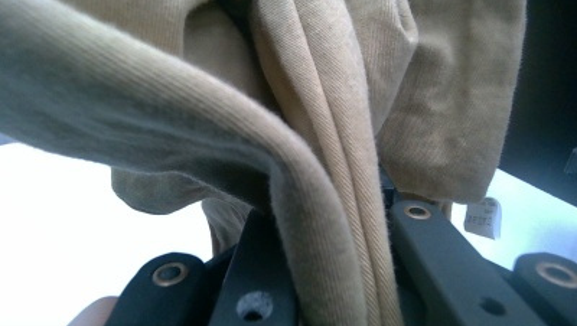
The photo places pixel <521, 183> at a depth of 0.433 metres.
The photo places pixel <271, 32> at a depth of 0.064 metres.
The 3D distance between pixel <382, 263> and pixel <315, 74> comes to 0.041 metres.
Between pixel <68, 302> and pixel <315, 74>, the nearer to the camera turns out to be pixel <315, 74>.
Comparing how far pixel <382, 263> and pixel <511, 218> are from the camera, the farther is pixel <511, 218>.
Looking through the camera, pixel <357, 245> is about 0.062 metres away.
Taking depth into account, pixel <357, 245> and pixel <271, 32> are 0.047 metres apart.
